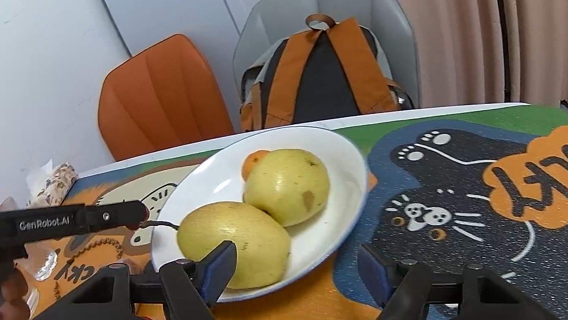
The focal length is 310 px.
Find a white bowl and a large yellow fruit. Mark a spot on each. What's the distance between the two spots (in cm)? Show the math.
White bowl: at (216, 181), depth: about 33.6 cm
Large yellow fruit: at (288, 183), depth: about 22.8 cm
Gap across the image: about 8.5 cm
Depth gap = 33.6 - 22.8 = 10.8 cm
Total distance = sqrt(gap across the image^2 + depth gap^2) = sqrt(8.5^2 + 10.8^2) = 13.7 cm
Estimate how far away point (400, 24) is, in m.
0.57
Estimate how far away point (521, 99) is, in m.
1.25
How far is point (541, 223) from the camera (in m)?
0.18
